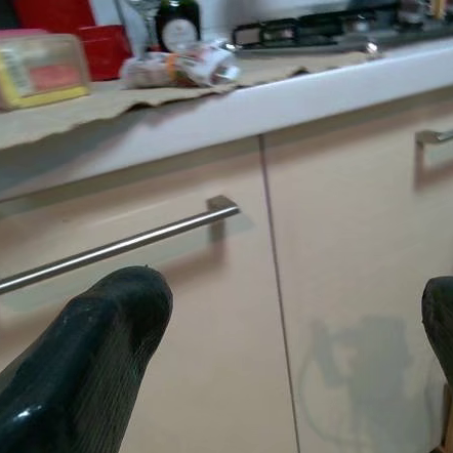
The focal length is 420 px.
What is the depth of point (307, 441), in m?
0.558
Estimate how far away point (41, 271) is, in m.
0.272
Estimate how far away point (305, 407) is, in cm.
52.5
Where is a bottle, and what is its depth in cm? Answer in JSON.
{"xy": [178, 15], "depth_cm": 68.7}
